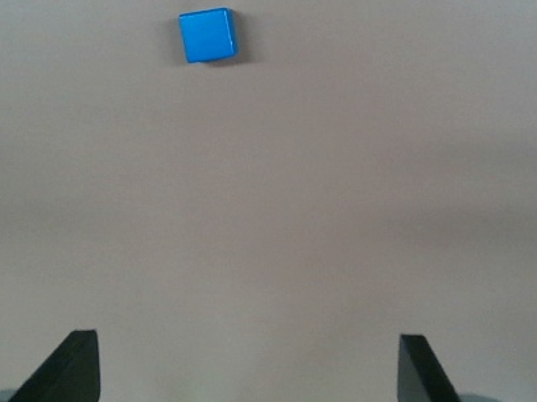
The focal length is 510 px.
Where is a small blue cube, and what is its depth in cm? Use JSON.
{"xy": [207, 29], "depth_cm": 51.9}
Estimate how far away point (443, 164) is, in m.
0.604
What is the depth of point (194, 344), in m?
0.667
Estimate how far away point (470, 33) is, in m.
0.565
